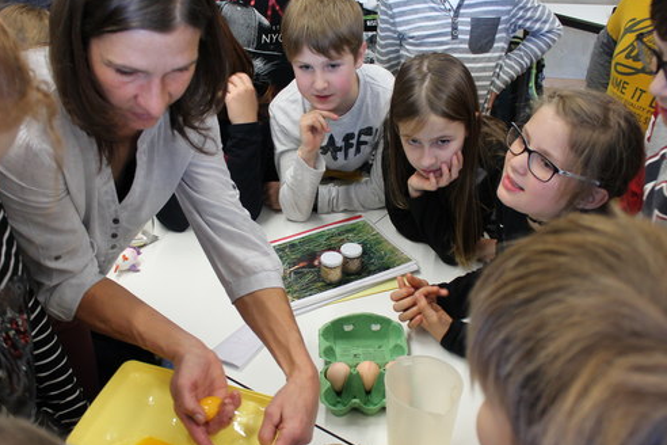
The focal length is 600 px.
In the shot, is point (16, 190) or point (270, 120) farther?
point (270, 120)

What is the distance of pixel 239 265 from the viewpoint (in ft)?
4.00

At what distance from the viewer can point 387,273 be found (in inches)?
58.1

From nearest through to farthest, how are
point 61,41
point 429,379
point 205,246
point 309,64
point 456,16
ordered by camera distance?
point 61,41
point 429,379
point 205,246
point 309,64
point 456,16

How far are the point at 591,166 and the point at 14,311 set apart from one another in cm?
115

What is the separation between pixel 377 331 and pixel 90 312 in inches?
23.0

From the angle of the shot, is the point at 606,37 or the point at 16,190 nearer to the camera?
the point at 16,190

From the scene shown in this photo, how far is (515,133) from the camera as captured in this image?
1452mm

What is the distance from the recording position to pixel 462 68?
157 cm

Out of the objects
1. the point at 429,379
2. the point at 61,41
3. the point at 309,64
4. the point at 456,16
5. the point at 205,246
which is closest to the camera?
the point at 61,41

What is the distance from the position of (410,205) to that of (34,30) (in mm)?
1017

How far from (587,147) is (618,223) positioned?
800 mm

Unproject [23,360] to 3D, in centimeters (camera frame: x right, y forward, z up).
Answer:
(-51, 95, -22)

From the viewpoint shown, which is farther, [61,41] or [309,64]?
[309,64]

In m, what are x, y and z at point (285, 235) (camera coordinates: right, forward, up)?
(-0.13, 1.67, -0.04)

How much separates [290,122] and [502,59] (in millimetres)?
938

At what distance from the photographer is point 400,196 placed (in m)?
1.64

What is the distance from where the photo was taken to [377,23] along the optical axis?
243 cm

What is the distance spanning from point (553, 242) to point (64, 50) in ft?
2.50

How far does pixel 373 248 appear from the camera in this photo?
5.18ft

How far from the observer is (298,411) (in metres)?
0.96

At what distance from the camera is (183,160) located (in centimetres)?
120

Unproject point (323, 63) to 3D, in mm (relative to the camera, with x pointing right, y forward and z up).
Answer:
(-31, 1757, 464)
